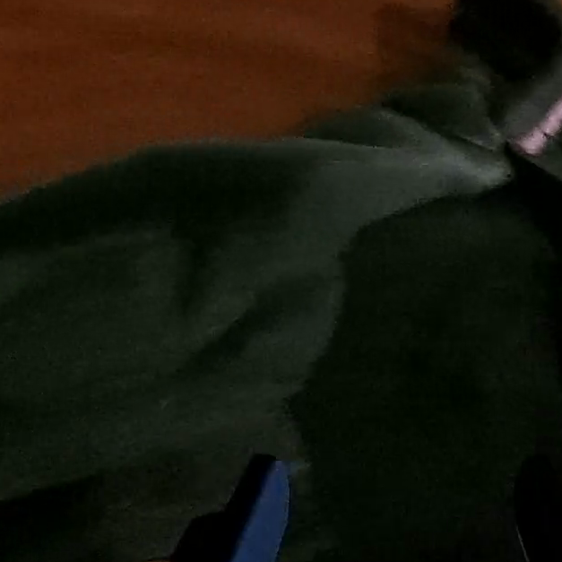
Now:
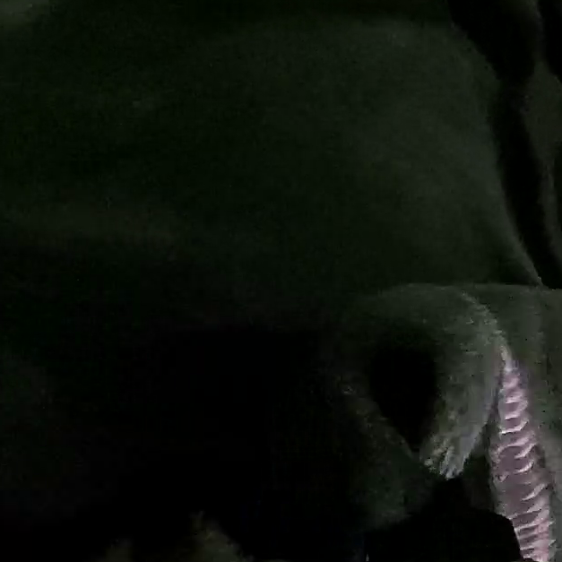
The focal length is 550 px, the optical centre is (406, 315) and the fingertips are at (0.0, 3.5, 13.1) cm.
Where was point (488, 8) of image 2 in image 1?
[552, 190]
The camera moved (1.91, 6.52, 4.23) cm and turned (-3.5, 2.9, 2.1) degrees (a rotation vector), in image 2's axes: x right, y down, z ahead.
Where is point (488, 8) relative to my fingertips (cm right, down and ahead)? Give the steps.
In image 1: (552, 190)
Lens distortion: too large to triangulate
Depth by eye ≈ 25.0 cm
Right of the camera ≈ 4.3 cm
Down from the camera ≈ -15.8 cm
From the fingertips = (right, down, depth) − fingertips = (4.3, -15.8, 25.0) − (0.0, 3.5, 13.1) = (4.3, -19.3, 11.9) cm
Between the fingers? no
